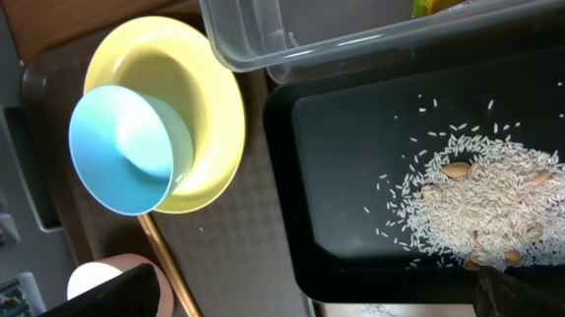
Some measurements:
wrist-cam vertical offset from the gripper axis to the yellow plate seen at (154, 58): 4.7 centimeters up
lateral gap from the jaws to the light blue bowl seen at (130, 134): 19.5 centimeters to the left
the yellow plate side relative to gripper (left/right): left
the black tray seen at (338, 137) lateral offset from jaws: 2.1 centimeters to the right
